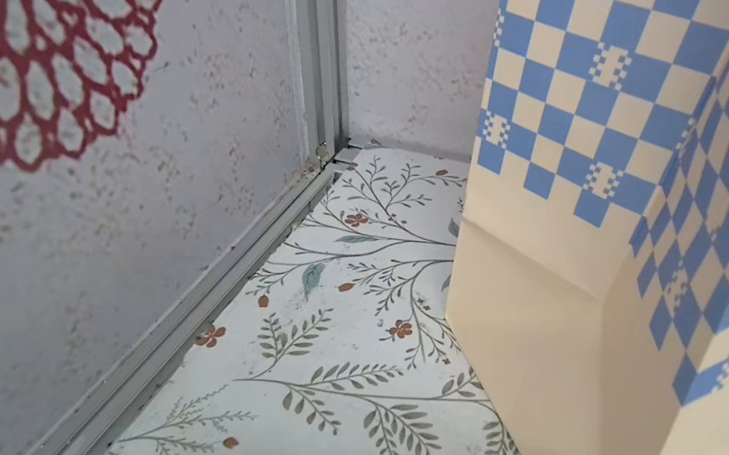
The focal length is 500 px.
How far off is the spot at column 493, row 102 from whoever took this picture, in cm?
Close to 20.4 centimeters.

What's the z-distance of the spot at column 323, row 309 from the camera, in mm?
The depth is 296 millimeters.

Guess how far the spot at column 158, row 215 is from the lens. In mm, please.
It's about 346 millimeters away.

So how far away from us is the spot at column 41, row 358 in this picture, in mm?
Estimated at 282 millimeters.

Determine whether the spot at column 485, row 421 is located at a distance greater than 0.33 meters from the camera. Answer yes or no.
No.

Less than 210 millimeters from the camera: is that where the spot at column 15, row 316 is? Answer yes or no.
No.

